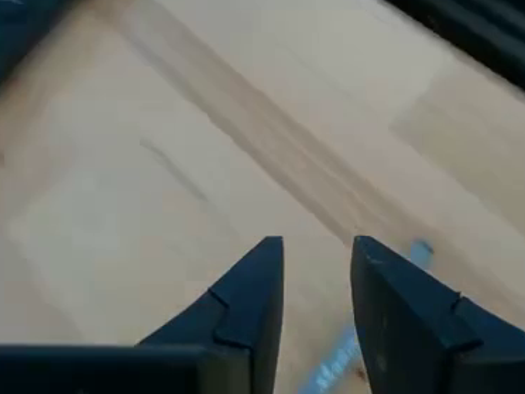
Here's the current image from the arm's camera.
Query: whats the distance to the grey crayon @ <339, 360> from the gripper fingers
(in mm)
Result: 74 mm in a straight line.
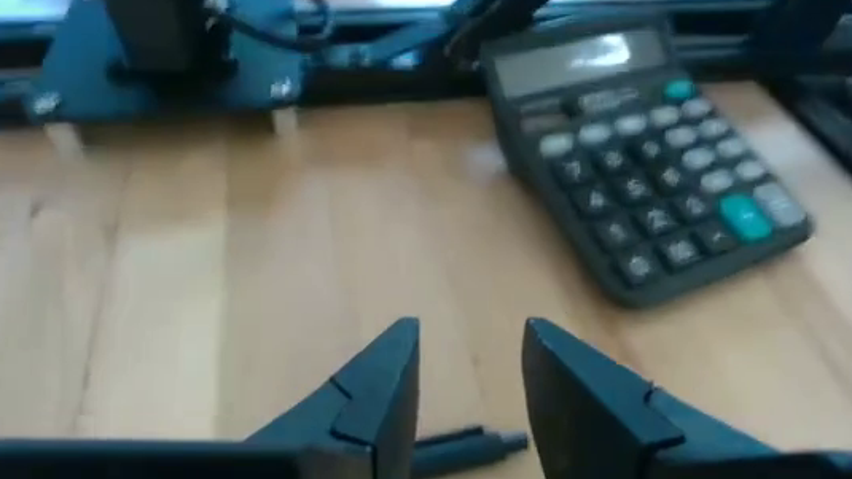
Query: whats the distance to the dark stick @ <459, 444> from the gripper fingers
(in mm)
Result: 78 mm in a straight line.
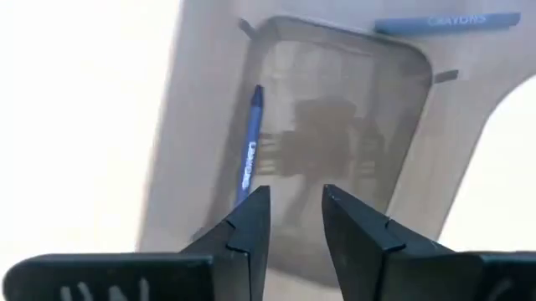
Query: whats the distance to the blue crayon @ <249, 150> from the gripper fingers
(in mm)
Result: 85 mm in a straight line.
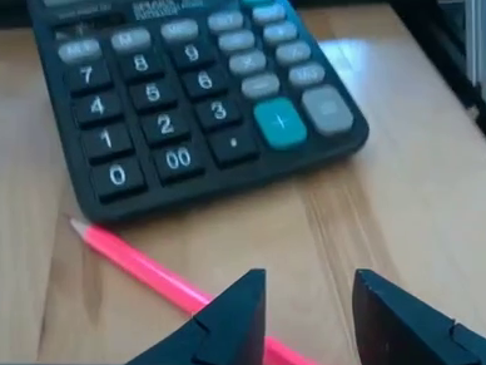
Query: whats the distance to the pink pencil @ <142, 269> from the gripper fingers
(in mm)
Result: 62 mm in a straight line.
